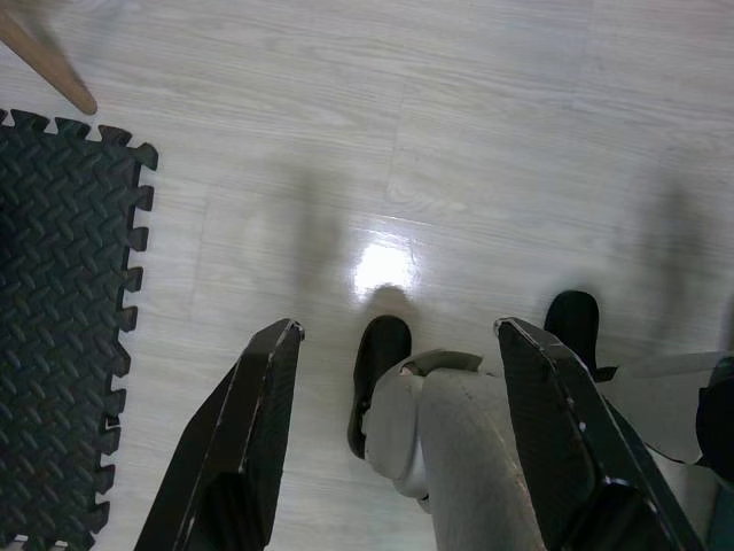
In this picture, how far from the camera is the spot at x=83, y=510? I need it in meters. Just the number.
0.639

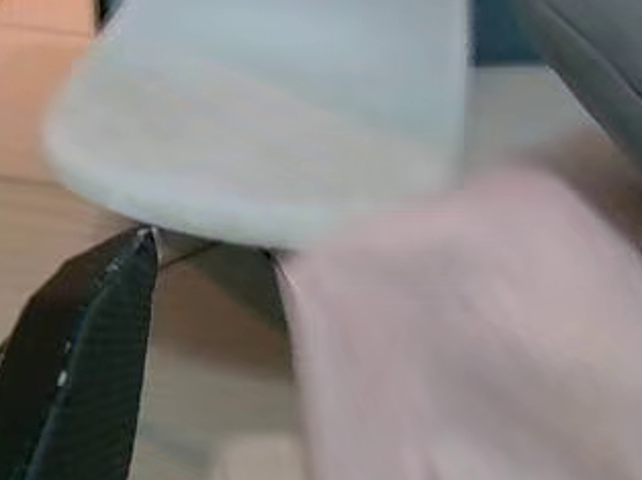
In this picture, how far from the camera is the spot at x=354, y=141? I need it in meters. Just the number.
0.837

